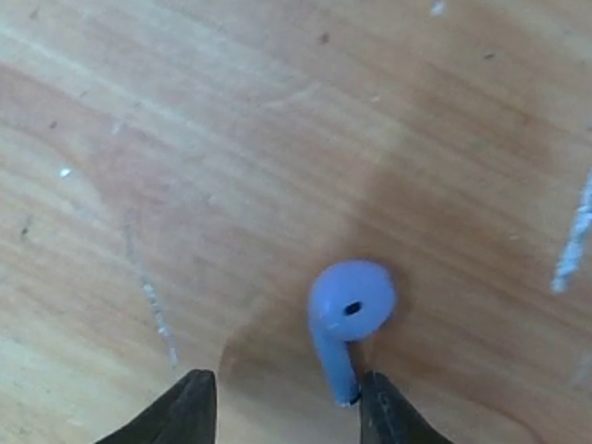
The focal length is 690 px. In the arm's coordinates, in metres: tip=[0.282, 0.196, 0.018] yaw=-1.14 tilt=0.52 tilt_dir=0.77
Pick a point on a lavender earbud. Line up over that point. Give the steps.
Lavender earbud: pixel (351, 295)
Spot straight below the gripper: (292, 379)
Error right in the image ≈ 0.013 m
Error up in the image ≈ 0.024 m
Image right, in the arm's axes = (cos(yaw), sin(yaw)) = (cos(-1.14), sin(-1.14)) = (0.418, -0.909)
Image up, in the arm's axes = (-sin(yaw), cos(yaw)) = (0.909, 0.418)
Move = error right * image right + error up * image up = 0.013 * (0.418, -0.909) + 0.024 * (0.909, 0.418) = (0.027, -0.002) m
New position = tip + move = (0.282, 0.196) + (0.027, -0.002) = (0.309, 0.194) m
Length of the move = sqrt(0.027^2 + (-0.002)^2) = 0.027 m
Already lined up (within 0.02 m)? 0.027 >= 0.02, so no
